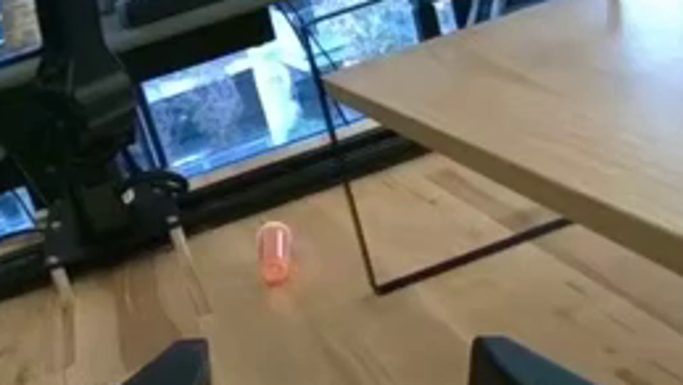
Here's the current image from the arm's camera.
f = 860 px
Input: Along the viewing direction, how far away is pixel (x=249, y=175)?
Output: about 827mm
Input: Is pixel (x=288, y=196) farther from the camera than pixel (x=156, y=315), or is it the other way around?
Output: pixel (x=288, y=196)
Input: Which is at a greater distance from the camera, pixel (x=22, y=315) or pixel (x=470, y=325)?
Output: pixel (x=22, y=315)
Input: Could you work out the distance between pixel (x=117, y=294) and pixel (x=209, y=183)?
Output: about 194mm
